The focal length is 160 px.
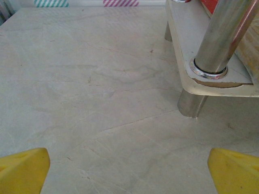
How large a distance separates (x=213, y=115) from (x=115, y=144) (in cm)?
11.4

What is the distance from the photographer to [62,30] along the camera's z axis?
316mm

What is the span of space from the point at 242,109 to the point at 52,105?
0.744 feet

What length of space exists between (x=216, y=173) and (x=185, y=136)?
79mm

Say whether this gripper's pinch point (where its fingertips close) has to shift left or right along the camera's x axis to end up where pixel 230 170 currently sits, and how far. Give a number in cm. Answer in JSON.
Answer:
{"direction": "right", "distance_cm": 4.8}

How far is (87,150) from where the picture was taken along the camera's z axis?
15.6 centimetres

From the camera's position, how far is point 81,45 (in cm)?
27.8

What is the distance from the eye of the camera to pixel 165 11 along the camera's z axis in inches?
14.33

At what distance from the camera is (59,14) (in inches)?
14.39

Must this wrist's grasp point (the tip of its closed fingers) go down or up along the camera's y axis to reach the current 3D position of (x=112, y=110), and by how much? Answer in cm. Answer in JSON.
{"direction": "up", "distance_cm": 2.0}

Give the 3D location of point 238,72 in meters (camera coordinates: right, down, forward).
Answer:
(0.092, -0.021, 0.130)

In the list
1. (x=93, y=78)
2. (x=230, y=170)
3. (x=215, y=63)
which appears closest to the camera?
(x=230, y=170)

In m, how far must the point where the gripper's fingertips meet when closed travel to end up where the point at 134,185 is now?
0.06

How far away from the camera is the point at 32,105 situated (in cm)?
19.3

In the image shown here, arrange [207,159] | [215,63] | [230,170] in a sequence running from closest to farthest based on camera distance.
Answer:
[230,170]
[215,63]
[207,159]

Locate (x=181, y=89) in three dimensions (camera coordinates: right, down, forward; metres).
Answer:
(0.070, -0.010, 0.207)

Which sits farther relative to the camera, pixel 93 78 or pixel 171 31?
pixel 93 78

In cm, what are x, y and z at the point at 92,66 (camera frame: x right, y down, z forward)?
(-5.2, -4.8, 24.1)

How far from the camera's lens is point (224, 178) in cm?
7.9

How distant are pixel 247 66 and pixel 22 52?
315 mm

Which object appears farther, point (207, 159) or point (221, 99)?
point (221, 99)

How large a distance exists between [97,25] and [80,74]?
152mm

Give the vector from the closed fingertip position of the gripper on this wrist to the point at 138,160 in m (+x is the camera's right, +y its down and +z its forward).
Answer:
(0.010, 0.024, 0.057)

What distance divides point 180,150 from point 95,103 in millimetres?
109

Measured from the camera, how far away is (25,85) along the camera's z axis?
0.711ft

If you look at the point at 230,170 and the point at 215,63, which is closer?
the point at 230,170

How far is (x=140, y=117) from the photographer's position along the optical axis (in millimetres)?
180
